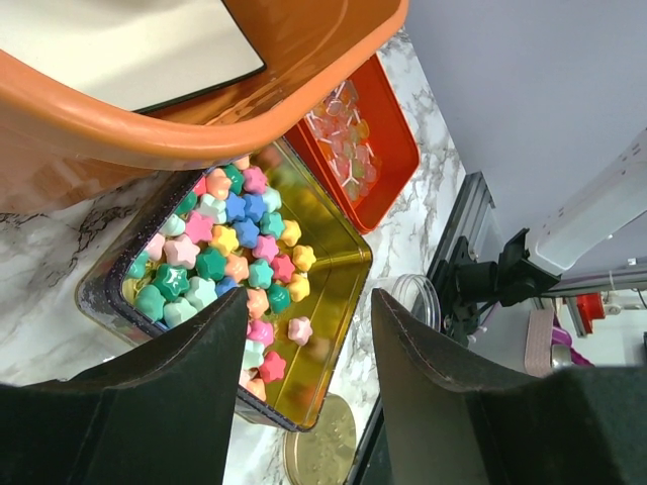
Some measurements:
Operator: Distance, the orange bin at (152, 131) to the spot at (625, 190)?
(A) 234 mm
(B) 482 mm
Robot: (B)
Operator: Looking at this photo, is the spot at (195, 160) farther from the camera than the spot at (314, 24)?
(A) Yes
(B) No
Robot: (B)
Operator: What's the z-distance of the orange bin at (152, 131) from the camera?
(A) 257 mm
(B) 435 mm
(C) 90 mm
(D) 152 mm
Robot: (C)
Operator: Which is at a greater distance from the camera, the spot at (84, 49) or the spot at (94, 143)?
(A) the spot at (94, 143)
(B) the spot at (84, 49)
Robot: (B)
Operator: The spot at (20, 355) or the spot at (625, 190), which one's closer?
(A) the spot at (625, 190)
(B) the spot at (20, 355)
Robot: (B)
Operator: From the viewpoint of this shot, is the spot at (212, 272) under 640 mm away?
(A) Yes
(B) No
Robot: (A)
